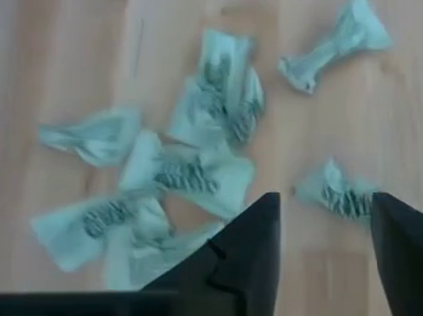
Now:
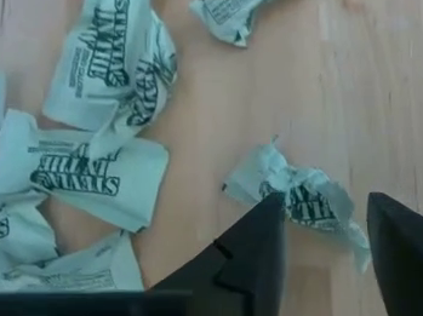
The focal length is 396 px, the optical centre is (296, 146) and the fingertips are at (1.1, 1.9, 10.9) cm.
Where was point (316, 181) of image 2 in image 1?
[361, 188]
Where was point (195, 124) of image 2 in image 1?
[275, 146]
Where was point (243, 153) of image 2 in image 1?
[309, 168]
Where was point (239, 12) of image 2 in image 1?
[310, 70]
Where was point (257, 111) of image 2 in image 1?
[320, 139]
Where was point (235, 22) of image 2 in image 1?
[307, 76]
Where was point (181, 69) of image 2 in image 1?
[266, 108]
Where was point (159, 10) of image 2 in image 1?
[253, 66]
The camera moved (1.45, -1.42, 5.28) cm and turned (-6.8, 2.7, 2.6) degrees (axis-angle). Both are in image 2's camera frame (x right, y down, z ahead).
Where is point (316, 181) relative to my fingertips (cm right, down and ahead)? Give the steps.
Match in image 1: (361, 188)
Lens distortion: small
Without the rotation = (361, 188) rotated by (6.8, -2.7, -2.6) degrees = (342, 138)
Parallax in y = 138 − 181 = -43 px
Pixels from centre = 138 − 146 = -8 px
Depth = (focal length × move down − pixels from centre × move ahead) ÷ parallax = (396 × (-1.42) − (-8) × 5.28) ÷ (-43) = (-562.32 − (-42.24)) ÷ (-43) = -520.08 ÷ (-43) = 12.1 cm
Right of the camera = (x − centre x) × depth ÷ focal length = (316 − 296) × 12.1 ÷ 396 = 0.6 cm
Down from the camera = (y − centre y) × depth ÷ focal length = (181 − 146) × 12.1 ÷ 396 = 1.1 cm
Offset = (right, down, depth) − fingertips = (0.6, 1.1, 12.1) − (1.1, 1.9, 10.9) = (-0.5, -0.8, 1.2) cm
Is that point where the fingertips would close? maybe
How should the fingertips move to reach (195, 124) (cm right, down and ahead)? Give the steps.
Match in image 1: (275, 146)
Lens distortion: small
Without the rotation = (275, 146) rotated by (6.8, -2.7, -2.6) degrees = (255, 100)
Parallax in x = 255 − 195 = 60 px
Pixels from centre = 255 − 296 = -41 px
Depth = (focal length × move right − pixels from centre × move ahead) ÷ parallax = (396 × 1.45 − (-41) × 5.28) ÷ 60 = (574.2 − (-216.48)) ÷ 60 = 790.68 ÷ 60 = 13.2 cm
Right of the camera = (x − centre x) × depth ÷ focal length = (195 − 296) × 13.2 ÷ 396 = -3.4 cm
Down from the camera = (y − centre y) × depth ÷ focal length = (124 − 146) × 13.2 ÷ 396 = -0.7 cm
Offset = (right, down, depth) − fingertips = (-3.4, -0.7, 13.2) − (1.1, 1.9, 10.9) = (-4.5, -2.6, 2.3) cm
Is that point where the fingertips would close? no
